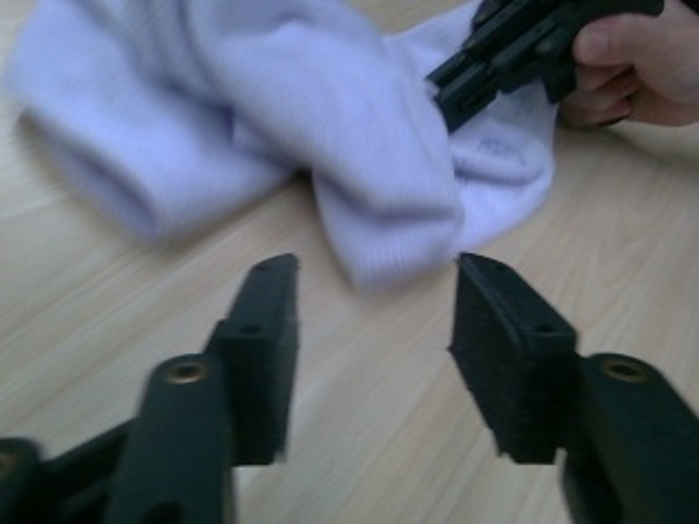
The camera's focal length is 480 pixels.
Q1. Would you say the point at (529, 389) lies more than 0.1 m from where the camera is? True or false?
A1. False

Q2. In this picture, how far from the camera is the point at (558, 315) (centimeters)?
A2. 7.8 cm

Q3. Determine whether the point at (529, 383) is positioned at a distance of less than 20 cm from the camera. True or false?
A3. True

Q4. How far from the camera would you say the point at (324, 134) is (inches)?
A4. 7.7 in

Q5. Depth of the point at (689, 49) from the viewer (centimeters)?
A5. 25.8 cm

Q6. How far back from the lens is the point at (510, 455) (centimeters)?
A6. 7.9 cm

